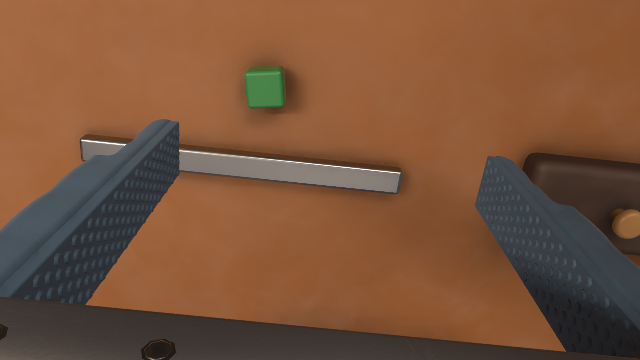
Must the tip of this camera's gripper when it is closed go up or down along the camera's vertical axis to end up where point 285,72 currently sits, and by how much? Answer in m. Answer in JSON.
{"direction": "up", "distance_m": 0.070}

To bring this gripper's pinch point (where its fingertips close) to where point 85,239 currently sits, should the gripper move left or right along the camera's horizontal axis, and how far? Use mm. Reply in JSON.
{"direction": "left", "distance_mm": 64}

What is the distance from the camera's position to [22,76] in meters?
0.348

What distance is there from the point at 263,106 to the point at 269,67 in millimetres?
28

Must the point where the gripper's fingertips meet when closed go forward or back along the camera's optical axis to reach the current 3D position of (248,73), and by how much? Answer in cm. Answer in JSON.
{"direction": "forward", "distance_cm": 11.8}

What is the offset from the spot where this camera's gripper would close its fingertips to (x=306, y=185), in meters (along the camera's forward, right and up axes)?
(0.174, -0.016, -0.011)

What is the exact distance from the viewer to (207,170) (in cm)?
36.4

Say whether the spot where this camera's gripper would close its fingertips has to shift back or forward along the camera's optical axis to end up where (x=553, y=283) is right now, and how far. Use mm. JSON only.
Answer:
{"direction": "back", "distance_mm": 67}

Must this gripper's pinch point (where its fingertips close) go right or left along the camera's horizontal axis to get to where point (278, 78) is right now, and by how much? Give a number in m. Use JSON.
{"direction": "left", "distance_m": 0.033}

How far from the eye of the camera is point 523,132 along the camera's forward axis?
1.196 feet

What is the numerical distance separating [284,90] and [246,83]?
0.027 meters

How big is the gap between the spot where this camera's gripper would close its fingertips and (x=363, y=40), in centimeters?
16.1

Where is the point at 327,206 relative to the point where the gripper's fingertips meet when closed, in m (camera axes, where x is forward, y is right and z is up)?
(0.181, 0.001, -0.028)

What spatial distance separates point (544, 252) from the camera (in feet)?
0.491

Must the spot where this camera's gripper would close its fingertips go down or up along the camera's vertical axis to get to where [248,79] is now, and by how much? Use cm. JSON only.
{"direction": "up", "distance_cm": 6.1}

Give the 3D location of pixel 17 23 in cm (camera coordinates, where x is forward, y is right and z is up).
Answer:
(33.4, -20.7, 10.7)

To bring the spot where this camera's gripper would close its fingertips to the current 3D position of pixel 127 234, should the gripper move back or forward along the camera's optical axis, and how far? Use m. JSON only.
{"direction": "back", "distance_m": 0.054}

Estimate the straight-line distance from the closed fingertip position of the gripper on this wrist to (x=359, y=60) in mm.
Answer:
158

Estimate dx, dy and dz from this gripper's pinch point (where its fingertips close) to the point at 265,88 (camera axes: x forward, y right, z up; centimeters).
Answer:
(12.1, -4.2, 5.5)
